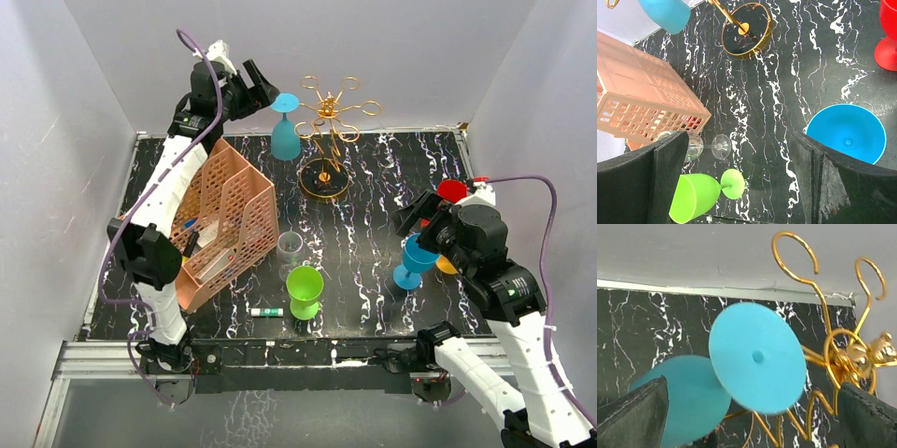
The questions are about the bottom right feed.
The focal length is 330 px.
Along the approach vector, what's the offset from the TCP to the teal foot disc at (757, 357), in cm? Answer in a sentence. In the gripper's forward direction, the gap from the tips to the teal foot disc at (757, 357) measures 4.8 centimeters.
